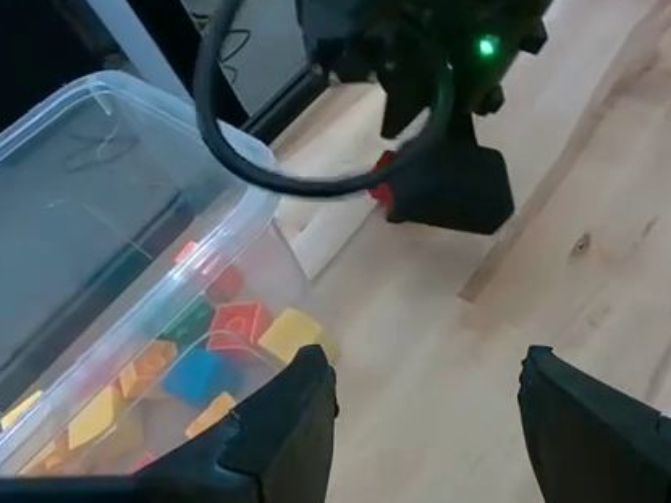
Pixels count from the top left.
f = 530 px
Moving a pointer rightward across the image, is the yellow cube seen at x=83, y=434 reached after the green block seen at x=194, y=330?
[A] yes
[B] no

B

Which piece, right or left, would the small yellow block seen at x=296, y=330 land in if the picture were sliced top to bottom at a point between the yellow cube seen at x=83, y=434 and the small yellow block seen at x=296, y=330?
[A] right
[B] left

A

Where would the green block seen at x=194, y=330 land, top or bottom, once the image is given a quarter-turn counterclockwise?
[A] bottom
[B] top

A

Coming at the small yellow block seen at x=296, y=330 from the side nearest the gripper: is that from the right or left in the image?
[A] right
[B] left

A

